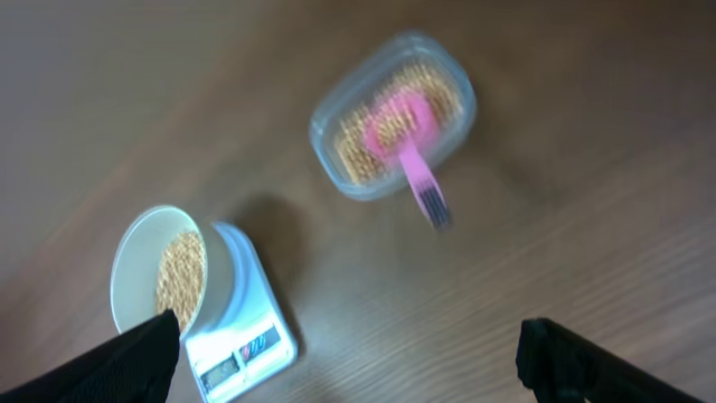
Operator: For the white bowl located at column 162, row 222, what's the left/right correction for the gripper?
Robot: 9.6 inches left.
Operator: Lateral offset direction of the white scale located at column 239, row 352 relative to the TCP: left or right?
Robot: Hmm, left.
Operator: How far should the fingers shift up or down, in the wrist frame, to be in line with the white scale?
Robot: Offset is 11.1 inches down.
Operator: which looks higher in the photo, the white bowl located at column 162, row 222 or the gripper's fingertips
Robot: The white bowl located at column 162, row 222 is higher in the photo.
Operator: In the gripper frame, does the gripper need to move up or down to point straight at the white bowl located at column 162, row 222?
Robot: Go down.
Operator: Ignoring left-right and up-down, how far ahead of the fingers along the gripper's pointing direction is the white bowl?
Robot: Estimated 13.0 inches.
